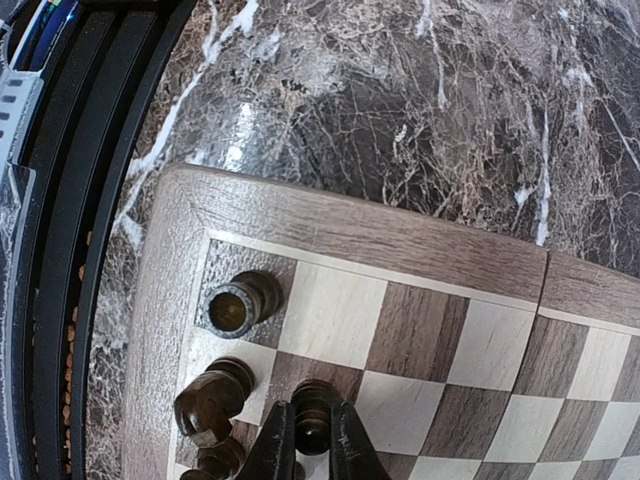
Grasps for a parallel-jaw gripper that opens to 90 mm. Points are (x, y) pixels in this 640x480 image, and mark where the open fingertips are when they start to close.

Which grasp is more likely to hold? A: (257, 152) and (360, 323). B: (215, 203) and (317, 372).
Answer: B

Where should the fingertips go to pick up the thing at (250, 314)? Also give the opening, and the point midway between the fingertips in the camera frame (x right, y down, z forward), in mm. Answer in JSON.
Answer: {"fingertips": [[201, 311], [303, 280]], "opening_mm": 34, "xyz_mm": [-18, 17, 102]}

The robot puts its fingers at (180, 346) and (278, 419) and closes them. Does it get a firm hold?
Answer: Yes

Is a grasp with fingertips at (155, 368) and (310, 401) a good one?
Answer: Yes

